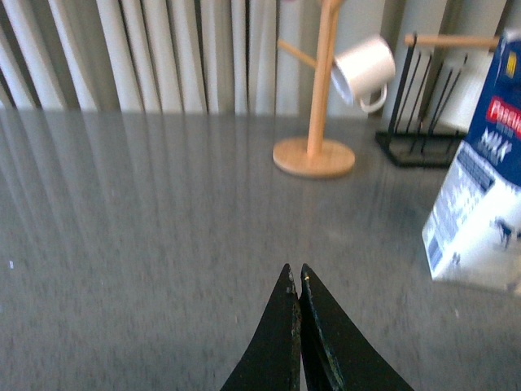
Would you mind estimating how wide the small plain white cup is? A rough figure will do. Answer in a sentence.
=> A grasp on the small plain white cup requires a jaw opening of about 87 millimeters.
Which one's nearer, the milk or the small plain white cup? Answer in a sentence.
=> Of the milk and the small plain white cup, nearest the camera position is the milk.
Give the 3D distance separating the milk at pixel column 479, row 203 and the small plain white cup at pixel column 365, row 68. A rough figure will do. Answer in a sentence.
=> Between the milk and the small plain white cup, the distance is 246 millimeters.
